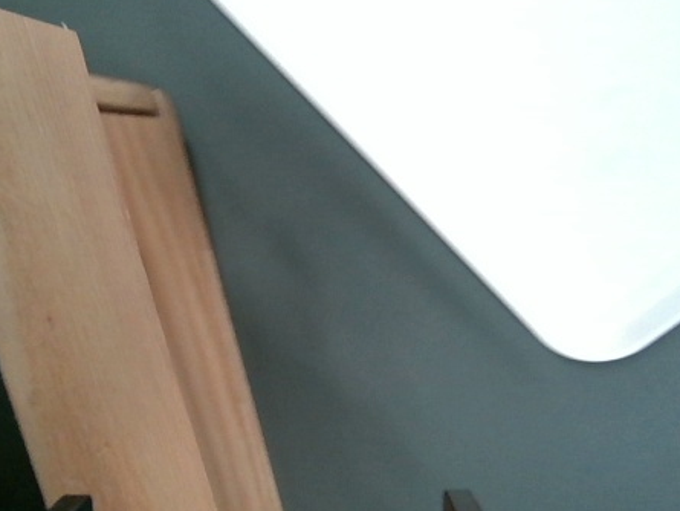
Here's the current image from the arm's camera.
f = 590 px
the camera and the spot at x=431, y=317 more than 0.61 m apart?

No.

